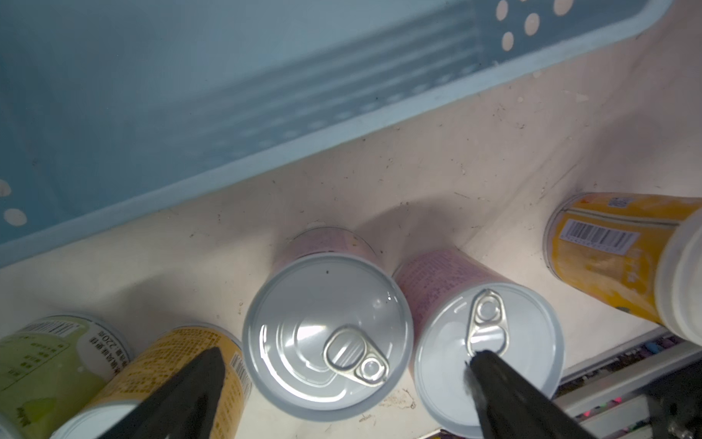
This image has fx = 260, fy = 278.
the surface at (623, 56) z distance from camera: 17 cm
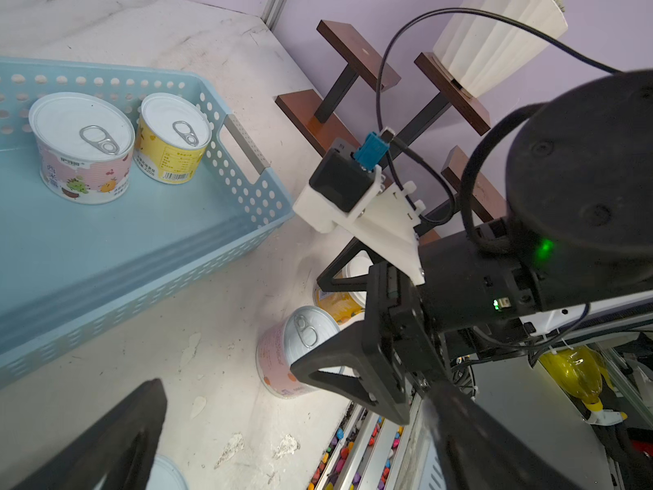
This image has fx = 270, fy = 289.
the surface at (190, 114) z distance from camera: 31 cm
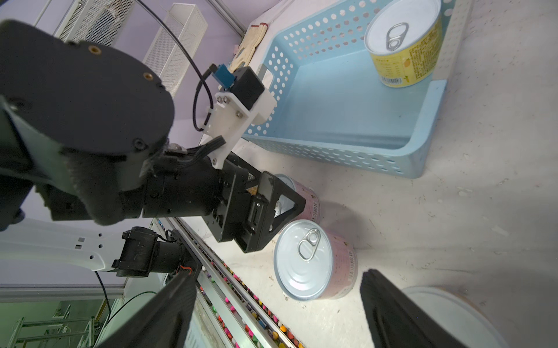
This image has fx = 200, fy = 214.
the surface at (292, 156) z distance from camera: 36 cm
